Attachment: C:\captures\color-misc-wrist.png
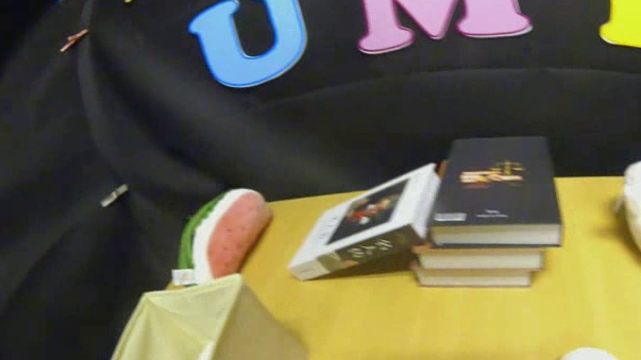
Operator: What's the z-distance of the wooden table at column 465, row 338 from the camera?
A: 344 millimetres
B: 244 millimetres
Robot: A
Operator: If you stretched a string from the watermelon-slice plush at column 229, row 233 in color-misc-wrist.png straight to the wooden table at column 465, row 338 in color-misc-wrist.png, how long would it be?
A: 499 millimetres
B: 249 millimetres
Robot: A
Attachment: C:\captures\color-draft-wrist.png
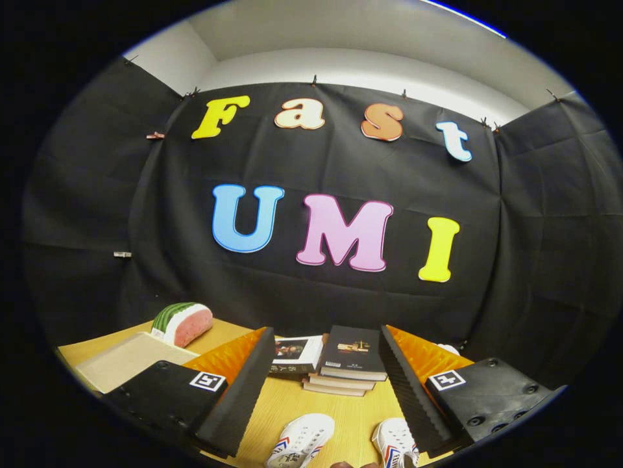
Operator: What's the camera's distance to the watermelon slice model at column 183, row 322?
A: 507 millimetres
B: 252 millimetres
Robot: A
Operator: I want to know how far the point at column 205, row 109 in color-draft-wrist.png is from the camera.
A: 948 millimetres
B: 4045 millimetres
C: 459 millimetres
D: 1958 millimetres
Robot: A
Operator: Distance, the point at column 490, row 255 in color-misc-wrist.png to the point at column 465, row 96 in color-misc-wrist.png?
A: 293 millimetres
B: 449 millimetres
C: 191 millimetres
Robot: B
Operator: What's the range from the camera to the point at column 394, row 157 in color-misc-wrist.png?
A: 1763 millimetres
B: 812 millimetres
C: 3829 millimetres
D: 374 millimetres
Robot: B
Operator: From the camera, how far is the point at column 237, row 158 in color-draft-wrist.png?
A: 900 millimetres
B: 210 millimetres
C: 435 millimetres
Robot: A
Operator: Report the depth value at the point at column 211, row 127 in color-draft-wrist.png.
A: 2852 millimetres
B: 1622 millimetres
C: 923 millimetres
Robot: C
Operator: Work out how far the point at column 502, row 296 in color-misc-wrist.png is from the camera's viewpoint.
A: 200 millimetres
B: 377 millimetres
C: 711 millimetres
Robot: B
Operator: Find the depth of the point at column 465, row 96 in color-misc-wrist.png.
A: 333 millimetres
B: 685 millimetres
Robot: B
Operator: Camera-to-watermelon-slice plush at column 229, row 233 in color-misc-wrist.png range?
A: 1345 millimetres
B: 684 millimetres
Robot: B
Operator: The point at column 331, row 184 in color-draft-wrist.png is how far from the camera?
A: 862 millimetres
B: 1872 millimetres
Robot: A
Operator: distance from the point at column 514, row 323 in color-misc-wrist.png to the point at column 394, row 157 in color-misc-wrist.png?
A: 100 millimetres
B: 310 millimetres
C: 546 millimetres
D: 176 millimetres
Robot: C
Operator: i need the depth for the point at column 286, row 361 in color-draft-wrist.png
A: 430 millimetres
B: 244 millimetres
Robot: A
